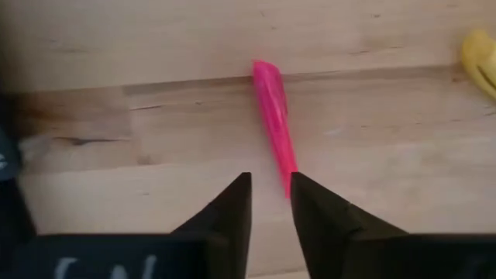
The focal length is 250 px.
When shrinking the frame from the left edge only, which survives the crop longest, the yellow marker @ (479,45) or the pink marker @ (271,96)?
the yellow marker
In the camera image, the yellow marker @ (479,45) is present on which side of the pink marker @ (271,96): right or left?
right
